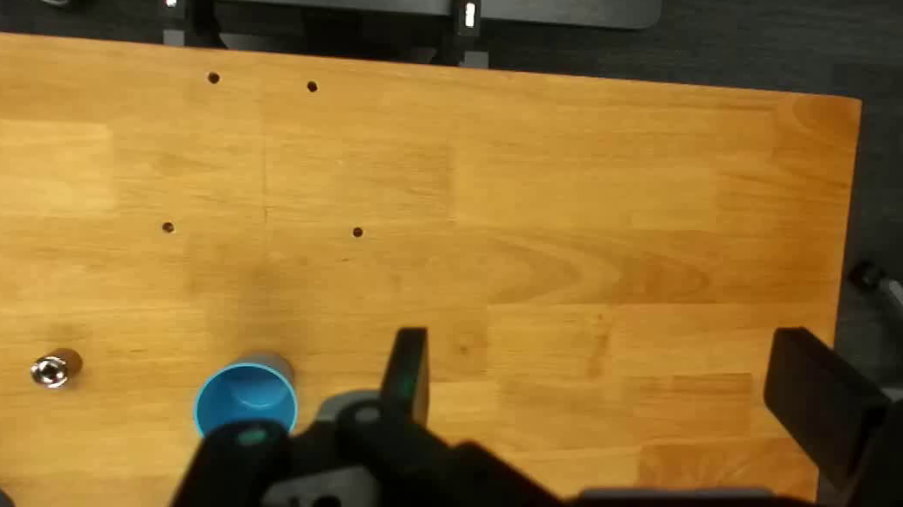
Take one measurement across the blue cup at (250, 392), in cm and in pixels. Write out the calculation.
Physical size ≈ 8.5 cm
Edges: (197, 395), (294, 390)
Apparent size = √((294 − 197)² + (395 − 390)²) = 97 px
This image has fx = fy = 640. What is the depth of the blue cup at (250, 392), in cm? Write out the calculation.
Distance from the camera = focal length × physical size ÷ apparent size = 640 × 8.5 ÷ 97 = 56.1 cm
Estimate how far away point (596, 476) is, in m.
0.658
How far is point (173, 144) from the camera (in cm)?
54.1
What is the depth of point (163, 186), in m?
0.543
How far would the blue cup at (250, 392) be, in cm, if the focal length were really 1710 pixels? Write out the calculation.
Distance from the camera = focal length × physical size ÷ apparent size = 1710 × 8.5 ÷ 97 = 149.8 cm
